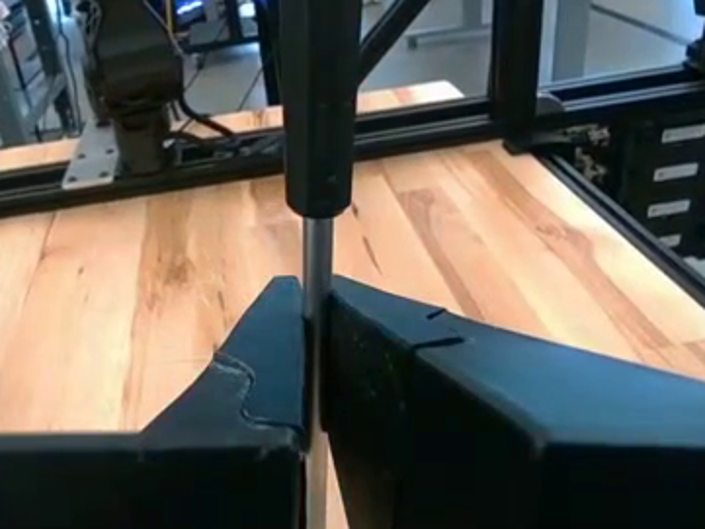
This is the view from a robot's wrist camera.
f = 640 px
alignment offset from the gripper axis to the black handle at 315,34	Left 0.4 cm; up 4.7 cm.
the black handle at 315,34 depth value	7.8 cm.
